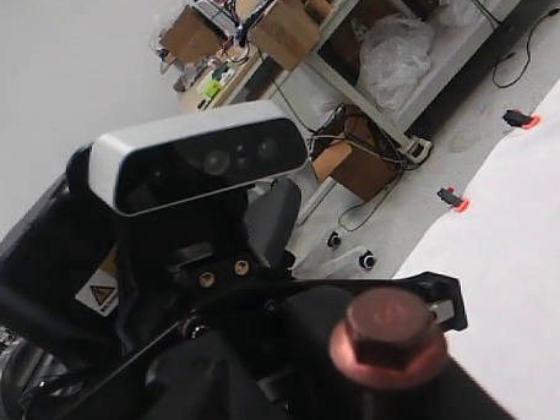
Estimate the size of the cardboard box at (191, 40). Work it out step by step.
True size: about 25.0 cm
Edges: (177, 58), (206, 22)
Apparent size = sqrt((206 - 177)^2 + (58 - 22)^2) = 46 px
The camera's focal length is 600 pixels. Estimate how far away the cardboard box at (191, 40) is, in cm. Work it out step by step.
Depth = focal length * true size / apparent size = 600 * 25.0 / 46 = 326.1 cm
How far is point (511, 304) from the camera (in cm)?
55.3
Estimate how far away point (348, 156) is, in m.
2.352
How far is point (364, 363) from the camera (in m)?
0.095
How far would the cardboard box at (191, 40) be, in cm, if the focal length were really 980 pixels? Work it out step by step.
Depth = focal length * true size / apparent size = 980 * 25.0 / 46 = 532.6 cm
